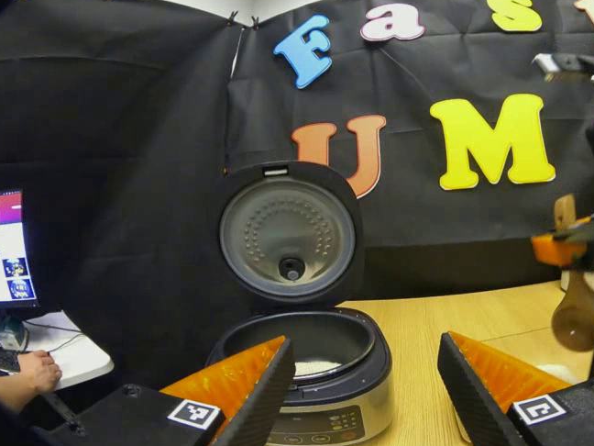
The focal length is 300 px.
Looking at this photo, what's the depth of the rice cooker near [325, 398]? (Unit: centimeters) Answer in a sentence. From where the picture was taken, the rice cooker near [325, 398] is about 21.4 cm away.
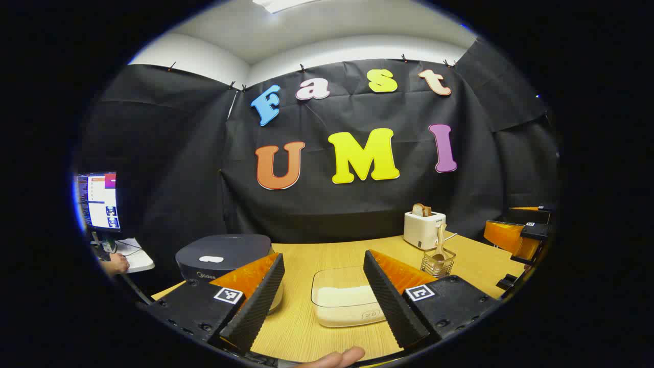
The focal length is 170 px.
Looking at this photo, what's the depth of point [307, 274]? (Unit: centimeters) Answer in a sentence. From where the picture was taken, point [307, 274] is about 46.7 cm away.
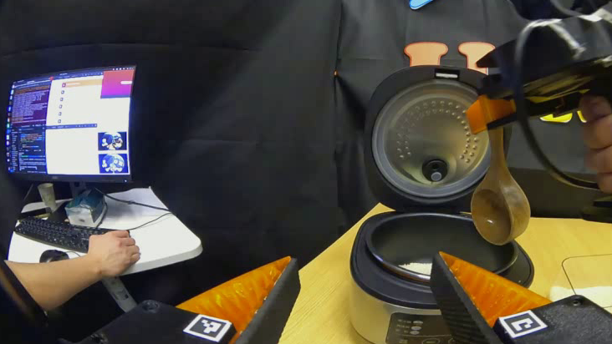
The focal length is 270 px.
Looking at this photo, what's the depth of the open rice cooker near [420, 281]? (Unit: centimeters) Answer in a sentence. From where the picture was taken, the open rice cooker near [420, 281] is about 21.8 cm away.
